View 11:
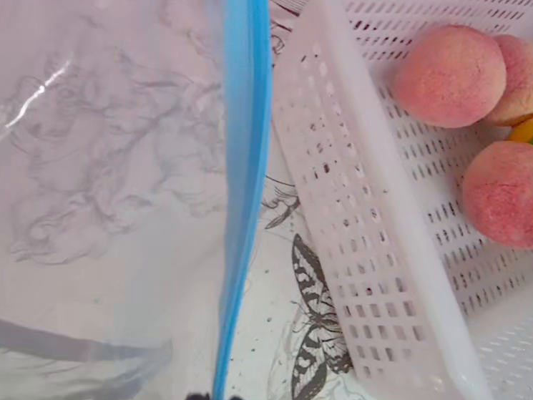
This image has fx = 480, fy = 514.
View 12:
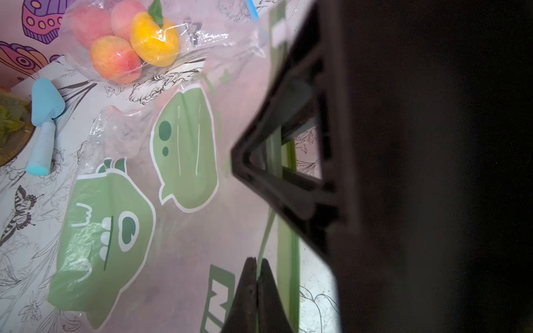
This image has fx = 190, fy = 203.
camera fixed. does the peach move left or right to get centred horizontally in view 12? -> Right.
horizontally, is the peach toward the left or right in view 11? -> Right.
